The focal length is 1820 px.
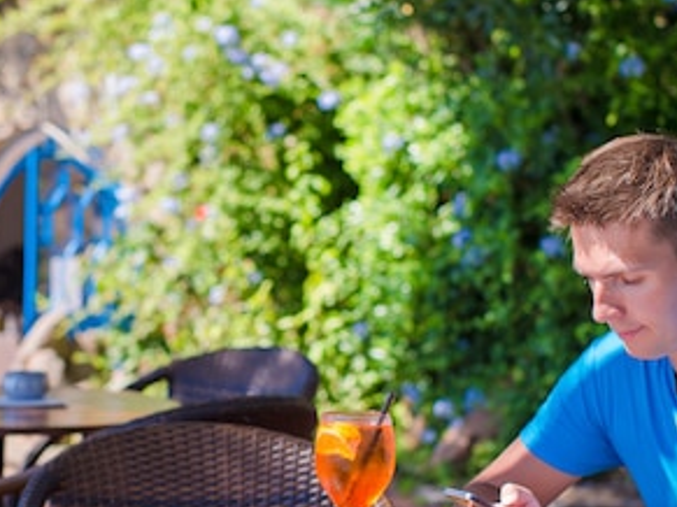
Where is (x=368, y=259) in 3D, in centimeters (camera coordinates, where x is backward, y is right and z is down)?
(-696, 11, 2)

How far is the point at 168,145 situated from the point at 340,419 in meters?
5.70

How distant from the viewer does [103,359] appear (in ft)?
28.5

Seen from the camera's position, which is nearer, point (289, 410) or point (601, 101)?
point (289, 410)

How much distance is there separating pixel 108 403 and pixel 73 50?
456 centimetres

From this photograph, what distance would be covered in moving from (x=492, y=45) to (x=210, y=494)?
4269 millimetres

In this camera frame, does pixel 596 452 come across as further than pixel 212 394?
No

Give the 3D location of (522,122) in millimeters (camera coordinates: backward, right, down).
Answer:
(-6386, 637, -456)

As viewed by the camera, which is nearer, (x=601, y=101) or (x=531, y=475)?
(x=531, y=475)

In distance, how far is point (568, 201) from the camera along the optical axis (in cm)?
220

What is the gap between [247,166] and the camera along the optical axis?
7595mm

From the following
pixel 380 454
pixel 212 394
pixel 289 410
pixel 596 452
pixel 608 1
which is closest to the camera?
pixel 380 454

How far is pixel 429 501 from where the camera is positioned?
6.60 m

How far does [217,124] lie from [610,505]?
2.31 meters

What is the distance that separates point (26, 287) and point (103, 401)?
5514 mm

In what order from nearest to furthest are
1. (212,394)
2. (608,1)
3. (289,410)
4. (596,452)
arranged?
(596,452)
(289,410)
(212,394)
(608,1)

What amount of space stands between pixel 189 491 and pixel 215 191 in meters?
5.04

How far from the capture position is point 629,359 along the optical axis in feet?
7.75

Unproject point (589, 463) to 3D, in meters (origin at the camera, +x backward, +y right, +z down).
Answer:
(-2.44, 0.33, 0.28)

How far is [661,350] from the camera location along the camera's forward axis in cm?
219

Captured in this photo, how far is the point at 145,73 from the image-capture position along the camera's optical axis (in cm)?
772

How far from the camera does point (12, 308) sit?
11145 mm

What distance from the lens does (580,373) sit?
7.98ft
